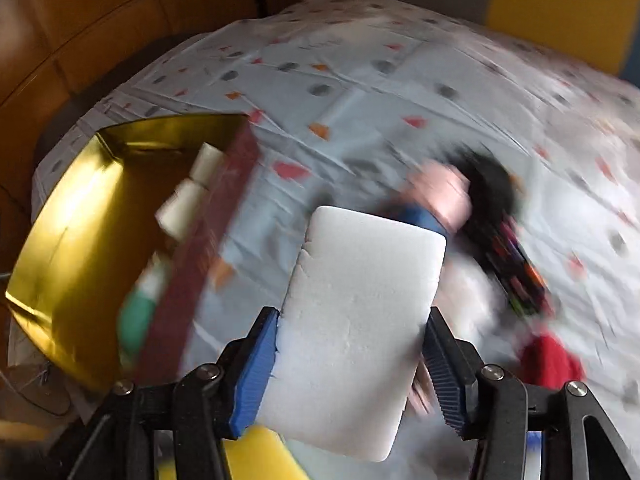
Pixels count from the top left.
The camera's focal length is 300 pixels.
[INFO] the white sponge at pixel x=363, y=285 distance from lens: 0.11 metres
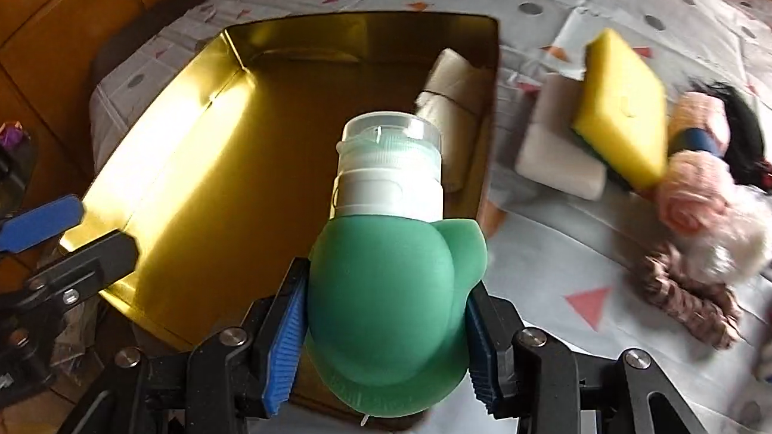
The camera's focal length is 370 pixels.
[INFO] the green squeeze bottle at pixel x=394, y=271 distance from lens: 0.09 metres
